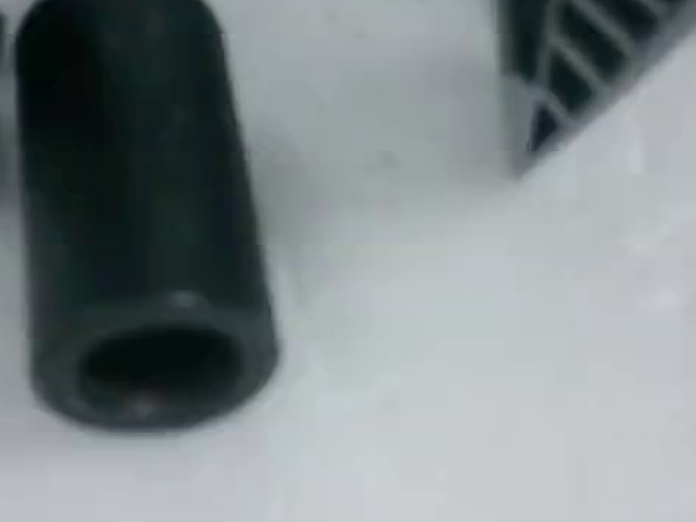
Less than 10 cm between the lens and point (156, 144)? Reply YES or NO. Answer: YES
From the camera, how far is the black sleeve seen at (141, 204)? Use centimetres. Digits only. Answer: 7.0
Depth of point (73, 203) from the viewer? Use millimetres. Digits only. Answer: 71
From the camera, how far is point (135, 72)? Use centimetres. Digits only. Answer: 7.6
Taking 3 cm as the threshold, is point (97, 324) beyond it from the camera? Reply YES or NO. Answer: YES
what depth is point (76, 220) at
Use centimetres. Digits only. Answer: 7.1
